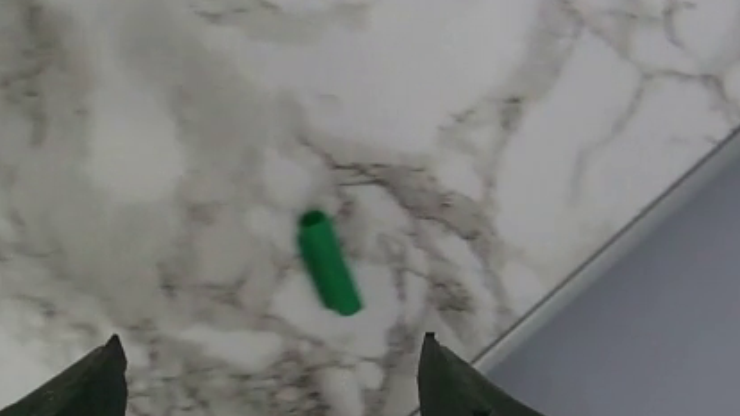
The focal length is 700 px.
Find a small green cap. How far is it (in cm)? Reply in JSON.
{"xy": [322, 256], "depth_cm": 24.9}
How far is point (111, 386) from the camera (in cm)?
13.1
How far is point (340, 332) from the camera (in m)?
0.277
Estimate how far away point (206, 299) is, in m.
0.250
